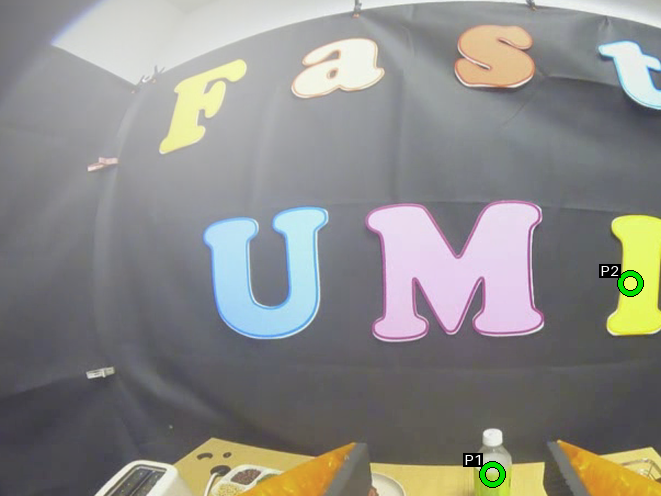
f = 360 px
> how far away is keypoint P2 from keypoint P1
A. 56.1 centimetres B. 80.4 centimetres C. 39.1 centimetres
A. 56.1 centimetres
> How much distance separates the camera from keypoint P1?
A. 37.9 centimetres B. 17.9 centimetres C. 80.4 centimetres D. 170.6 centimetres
A. 37.9 centimetres
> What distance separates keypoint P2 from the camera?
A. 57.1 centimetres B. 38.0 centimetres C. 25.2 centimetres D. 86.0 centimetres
A. 57.1 centimetres
